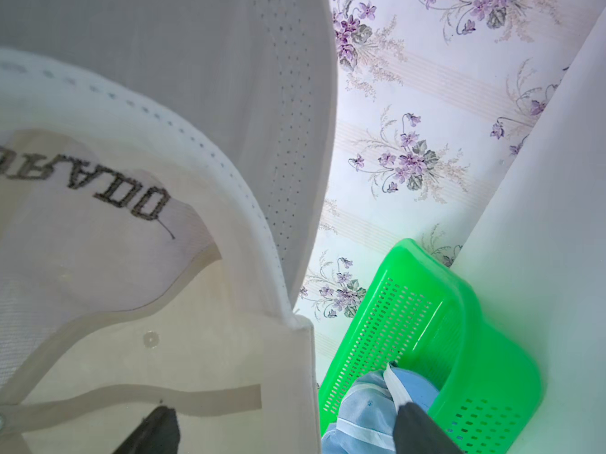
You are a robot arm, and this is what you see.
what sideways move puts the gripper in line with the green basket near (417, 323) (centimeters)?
That's 19.4 centimeters right.
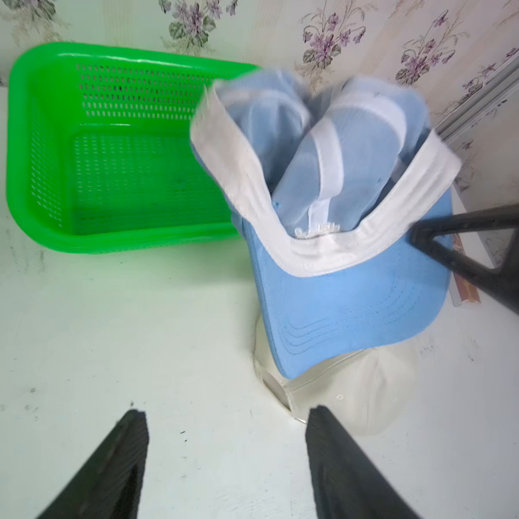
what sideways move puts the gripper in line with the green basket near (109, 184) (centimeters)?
That's 16.9 centimeters left.
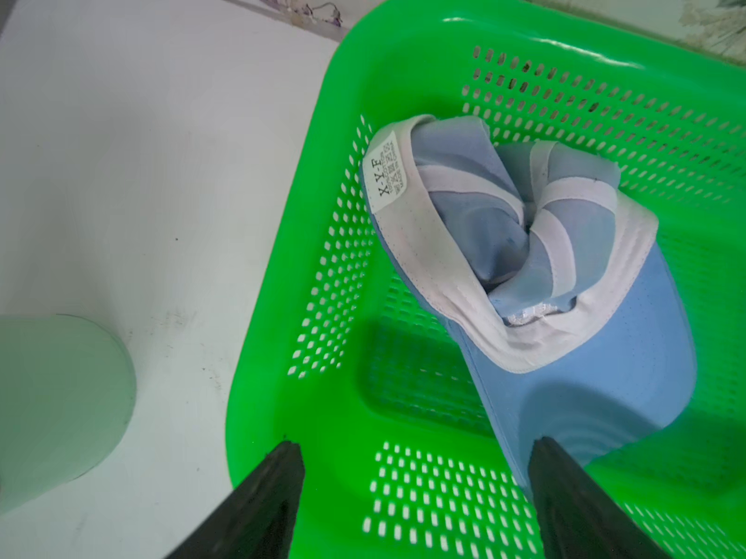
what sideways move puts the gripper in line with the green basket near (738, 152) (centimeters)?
That's 19.6 centimeters right.
